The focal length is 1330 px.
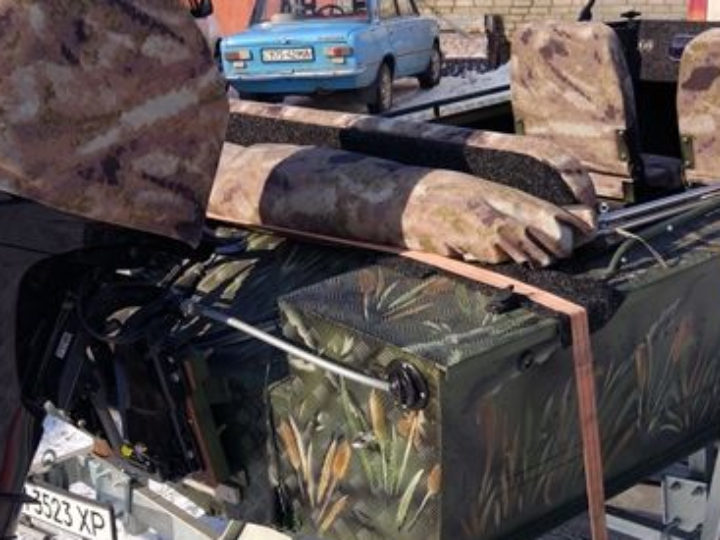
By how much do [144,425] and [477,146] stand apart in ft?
3.83

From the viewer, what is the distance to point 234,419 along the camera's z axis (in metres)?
3.17

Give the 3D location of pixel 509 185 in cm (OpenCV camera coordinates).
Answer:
(39, -22, 350)

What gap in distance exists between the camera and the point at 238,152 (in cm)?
388

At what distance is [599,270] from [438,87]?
14.0 metres

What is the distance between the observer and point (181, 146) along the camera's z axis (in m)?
3.07

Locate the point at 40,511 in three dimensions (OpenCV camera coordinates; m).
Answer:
(-0.93, 0.70, 3.84)

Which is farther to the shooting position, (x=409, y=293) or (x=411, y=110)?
(x=411, y=110)

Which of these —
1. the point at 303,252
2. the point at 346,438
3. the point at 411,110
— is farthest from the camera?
the point at 411,110

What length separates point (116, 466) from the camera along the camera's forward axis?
3808 millimetres

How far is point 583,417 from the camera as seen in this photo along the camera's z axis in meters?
3.01

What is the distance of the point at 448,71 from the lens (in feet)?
59.2

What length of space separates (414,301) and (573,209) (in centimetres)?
58

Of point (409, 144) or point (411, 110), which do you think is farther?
point (411, 110)

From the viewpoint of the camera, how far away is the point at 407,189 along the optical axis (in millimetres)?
3327

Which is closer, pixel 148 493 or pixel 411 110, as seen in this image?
pixel 148 493

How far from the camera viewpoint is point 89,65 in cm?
288

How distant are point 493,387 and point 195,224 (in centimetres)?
81

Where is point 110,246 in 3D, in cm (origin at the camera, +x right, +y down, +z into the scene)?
(-57, -5, 305)

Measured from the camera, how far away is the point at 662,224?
3.49 metres

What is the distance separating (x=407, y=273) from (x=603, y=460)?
68cm

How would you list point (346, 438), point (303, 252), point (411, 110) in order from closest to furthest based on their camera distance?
point (346, 438) → point (303, 252) → point (411, 110)

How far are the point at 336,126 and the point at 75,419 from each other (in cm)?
121
